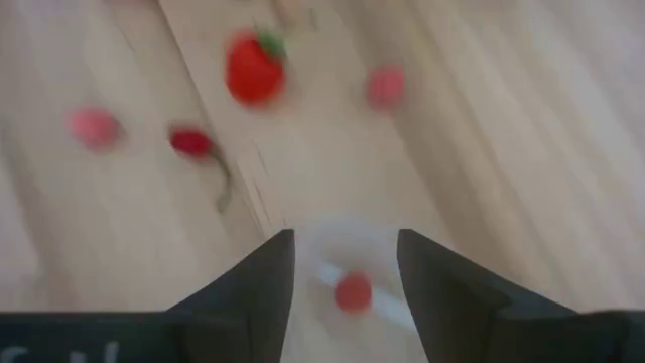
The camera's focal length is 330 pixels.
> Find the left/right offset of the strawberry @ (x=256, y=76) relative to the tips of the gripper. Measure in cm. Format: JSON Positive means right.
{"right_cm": -5.0}
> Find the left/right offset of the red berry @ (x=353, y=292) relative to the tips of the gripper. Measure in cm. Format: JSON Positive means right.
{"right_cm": 0.9}
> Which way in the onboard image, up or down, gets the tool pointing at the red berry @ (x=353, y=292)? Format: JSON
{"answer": "down"}
